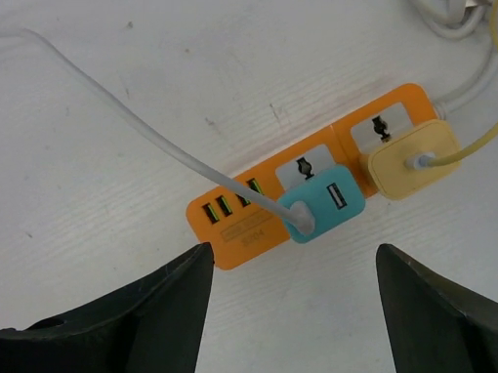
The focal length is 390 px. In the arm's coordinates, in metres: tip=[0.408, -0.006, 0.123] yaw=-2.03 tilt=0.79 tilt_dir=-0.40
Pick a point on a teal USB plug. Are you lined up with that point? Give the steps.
Teal USB plug: pixel (332, 195)
Going straight down, the gripper lands at: (299, 239)
Gap right in the image ~ 0.015 m
Gap up in the image ~ 0.021 m
Image right, in the arm's axes = (cos(yaw), sin(yaw)) = (cos(-2.03), sin(-2.03)) = (-0.443, -0.896)
Image up, in the arm's axes = (-sin(yaw), cos(yaw)) = (0.896, -0.443)
Move = gap right * image right + gap up * image up = 0.015 * (-0.443, -0.896) + 0.021 * (0.896, -0.443) = (0.012, -0.023) m
New position = tip + move = (0.408, -0.006) + (0.012, -0.023) = (0.420, -0.029) m
Distance to move = sqrt(0.012**2 + (-0.023)**2) = 0.026 m
Lined up (within 0.02 m)? 0.026 >= 0.02, so no
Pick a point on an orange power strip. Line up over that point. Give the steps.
Orange power strip: pixel (241, 230)
Going straight down, the gripper lands at: (299, 239)
Gap right in the image ~ -0.038 m
Gap up in the image ~ -0.003 m
Image right, in the arm's axes = (cos(yaw), sin(yaw)) = (cos(-2.03), sin(-2.03)) = (-0.443, -0.896)
Image up, in the arm's axes = (-sin(yaw), cos(yaw)) = (0.896, -0.443)
Move = gap right * image right + gap up * image up = -0.038 * (-0.443, -0.896) + (-0.003) * (0.896, -0.443) = (0.014, 0.035) m
New position = tip + move = (0.408, -0.006) + (0.014, 0.035) = (0.422, 0.029) m
Distance to move = sqrt(0.014**2 + 0.035**2) = 0.038 m
Lined up before the move (within 0.02 m)? 0.038 >= 0.02, so no
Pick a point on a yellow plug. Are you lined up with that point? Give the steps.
Yellow plug: pixel (397, 181)
Going straight down, the gripper lands at: (299, 239)
Gap right in the image ~ 0.047 m
Gap up in the image ~ 0.028 m
Image right, in the arm's axes = (cos(yaw), sin(yaw)) = (cos(-2.03), sin(-2.03)) = (-0.443, -0.896)
Image up, in the arm's axes = (-sin(yaw), cos(yaw)) = (0.896, -0.443)
Move = gap right * image right + gap up * image up = 0.047 * (-0.443, -0.896) + 0.028 * (0.896, -0.443) = (0.004, -0.055) m
New position = tip + move = (0.408, -0.006) + (0.004, -0.055) = (0.412, -0.061) m
Distance to move = sqrt(0.004**2 + (-0.055)**2) = 0.055 m
Lined up (within 0.02 m)? 0.055 >= 0.02, so no
